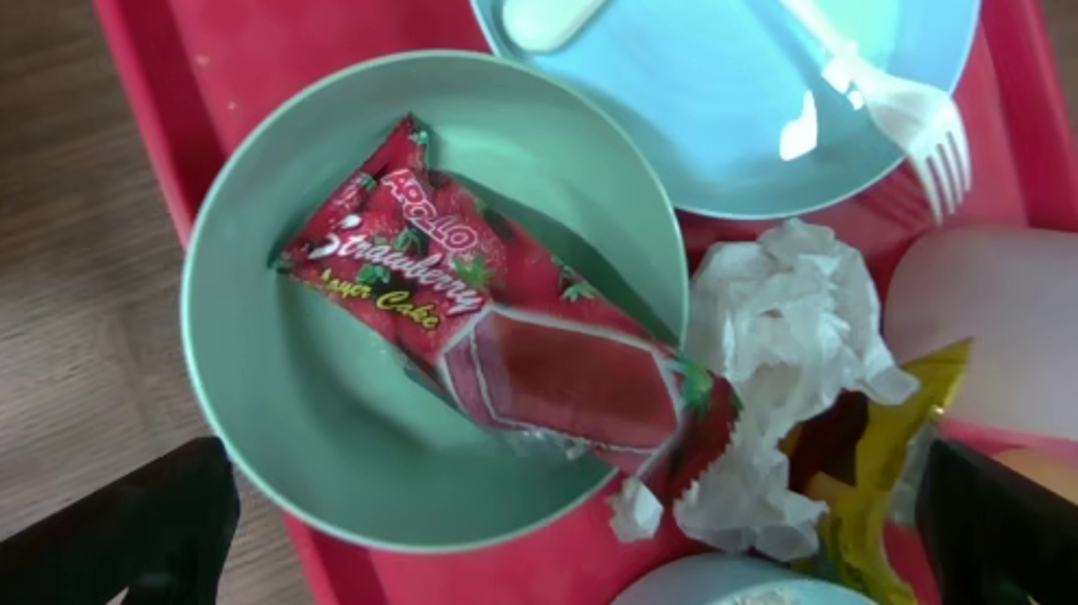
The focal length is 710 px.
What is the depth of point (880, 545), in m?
0.206
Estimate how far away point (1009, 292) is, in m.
0.213
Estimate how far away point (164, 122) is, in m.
0.181
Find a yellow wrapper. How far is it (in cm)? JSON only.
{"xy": [850, 527], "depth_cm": 21.1}
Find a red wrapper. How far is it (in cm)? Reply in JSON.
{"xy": [545, 362], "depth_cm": 16.5}
